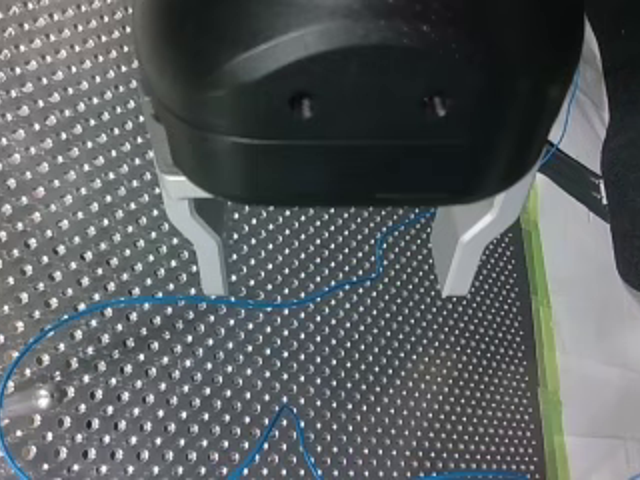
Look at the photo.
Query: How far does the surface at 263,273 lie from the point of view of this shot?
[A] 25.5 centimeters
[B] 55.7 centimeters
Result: B
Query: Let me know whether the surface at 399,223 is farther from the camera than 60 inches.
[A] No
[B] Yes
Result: A
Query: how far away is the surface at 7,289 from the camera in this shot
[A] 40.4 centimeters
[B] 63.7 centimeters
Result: A
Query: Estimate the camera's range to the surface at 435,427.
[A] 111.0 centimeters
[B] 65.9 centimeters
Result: B
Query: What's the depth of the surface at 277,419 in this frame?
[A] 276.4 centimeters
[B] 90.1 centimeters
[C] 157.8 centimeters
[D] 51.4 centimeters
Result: D
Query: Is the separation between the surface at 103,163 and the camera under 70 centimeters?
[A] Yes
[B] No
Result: A
